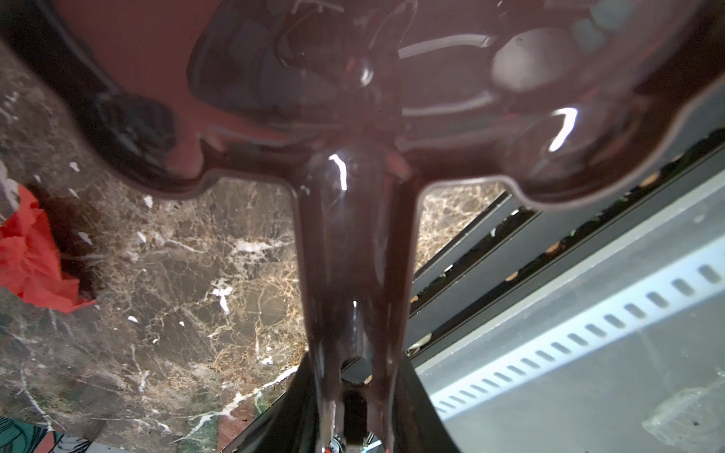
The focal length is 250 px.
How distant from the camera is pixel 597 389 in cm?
18.4

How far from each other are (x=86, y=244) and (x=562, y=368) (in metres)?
0.312

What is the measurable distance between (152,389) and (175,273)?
0.564 feet

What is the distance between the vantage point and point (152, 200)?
0.128 metres

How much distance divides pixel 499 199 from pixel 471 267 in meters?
0.040

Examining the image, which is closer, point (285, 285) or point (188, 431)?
point (285, 285)

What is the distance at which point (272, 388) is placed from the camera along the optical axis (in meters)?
0.225

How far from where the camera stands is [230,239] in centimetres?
13.8

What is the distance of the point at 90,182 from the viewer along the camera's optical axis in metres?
0.126

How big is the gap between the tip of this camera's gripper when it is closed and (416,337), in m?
0.093

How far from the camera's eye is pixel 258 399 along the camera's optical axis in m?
0.239

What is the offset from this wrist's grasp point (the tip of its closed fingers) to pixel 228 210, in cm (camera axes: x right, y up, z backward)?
(-6.3, 5.5, -3.4)

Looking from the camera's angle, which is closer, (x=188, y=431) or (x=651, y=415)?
(x=651, y=415)

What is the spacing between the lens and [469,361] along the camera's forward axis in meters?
0.178

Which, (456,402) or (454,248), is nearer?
(454,248)

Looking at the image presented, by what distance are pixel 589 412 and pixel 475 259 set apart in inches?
7.34

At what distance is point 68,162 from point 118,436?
0.384 meters

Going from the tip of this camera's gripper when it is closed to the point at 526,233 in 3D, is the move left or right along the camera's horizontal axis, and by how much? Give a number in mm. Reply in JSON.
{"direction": "right", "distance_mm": 85}

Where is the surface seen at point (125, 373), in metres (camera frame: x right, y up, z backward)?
(-0.208, -0.131, -0.230)

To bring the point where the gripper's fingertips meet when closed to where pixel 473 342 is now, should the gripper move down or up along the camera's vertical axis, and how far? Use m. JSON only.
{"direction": "down", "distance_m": 0.025}

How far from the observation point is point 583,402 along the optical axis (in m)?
0.195

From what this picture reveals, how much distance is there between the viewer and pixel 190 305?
171 mm

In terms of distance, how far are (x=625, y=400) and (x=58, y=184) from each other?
382 millimetres

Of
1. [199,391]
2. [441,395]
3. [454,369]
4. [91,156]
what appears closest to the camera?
[91,156]

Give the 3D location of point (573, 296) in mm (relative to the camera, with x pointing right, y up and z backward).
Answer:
(119, -40, -139)

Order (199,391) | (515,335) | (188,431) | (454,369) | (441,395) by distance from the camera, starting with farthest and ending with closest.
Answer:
(188,431) → (199,391) → (441,395) → (454,369) → (515,335)

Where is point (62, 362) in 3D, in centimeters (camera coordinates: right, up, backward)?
(-26.2, -12.0, -22.8)
